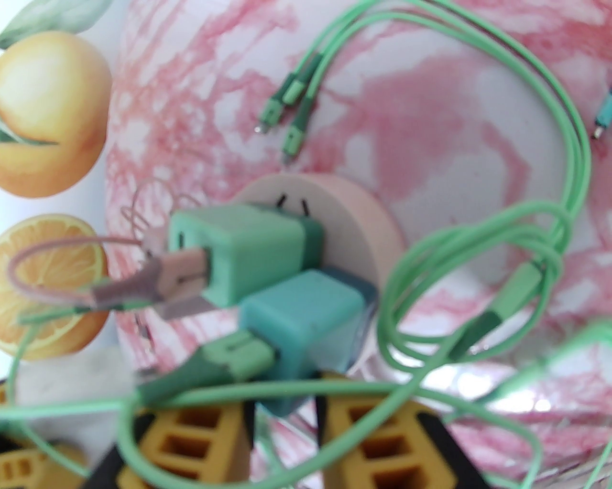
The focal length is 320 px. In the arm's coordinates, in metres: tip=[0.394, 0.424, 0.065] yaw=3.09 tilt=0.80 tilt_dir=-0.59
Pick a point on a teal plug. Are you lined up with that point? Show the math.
Teal plug: at (306, 311)
Going straight down, the gripper lands at: (294, 389)
Gap right in the image ≈ 0.004 m
Gap up in the image ≈ 0.028 m
Image right, in the arm's axes = (cos(yaw), sin(yaw)) = (cos(3.09), sin(3.09)) = (-0.999, 0.052)
Image up, in the arm's axes = (-sin(yaw), cos(yaw)) = (-0.052, -0.999)
Move = gap right · image right + gap up · image up = 0.004 · (-0.999, 0.052) + 0.028 · (-0.052, -0.999) = (-0.005, -0.028) m
New position = tip + move = (0.394, 0.424) + (-0.005, -0.028) = (0.389, 0.396) m
Length of the move = √((-0.005)² + (-0.028)²) = 0.028 m
Lined up (within 0.02 m)? 0.028 ≥ 0.02, so no
